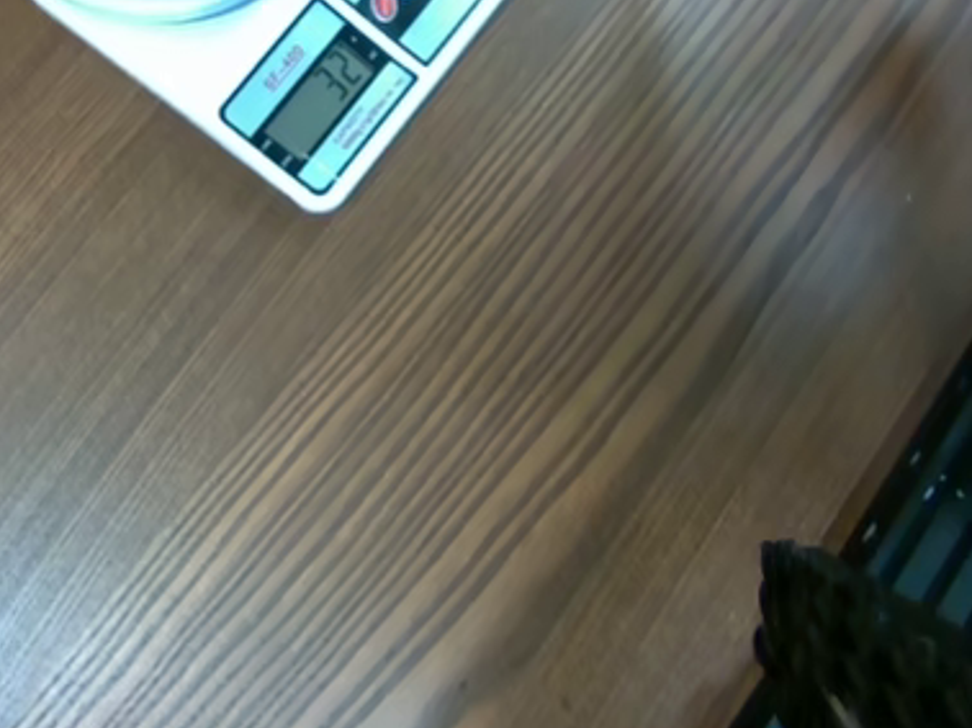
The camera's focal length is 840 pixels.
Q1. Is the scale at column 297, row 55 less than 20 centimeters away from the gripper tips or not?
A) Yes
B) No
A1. B) No

